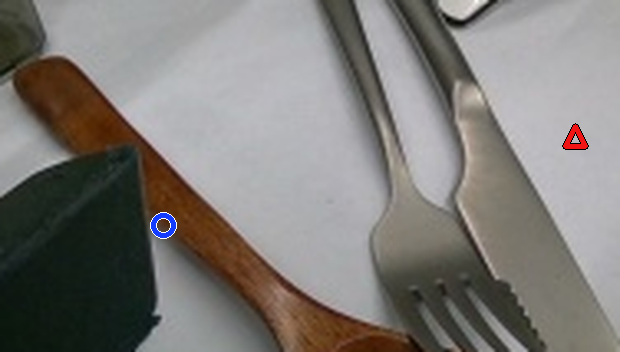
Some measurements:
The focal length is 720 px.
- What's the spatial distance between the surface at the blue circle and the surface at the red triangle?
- 0.108 metres
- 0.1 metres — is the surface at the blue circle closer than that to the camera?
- Nope
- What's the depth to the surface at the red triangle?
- 0.187 metres
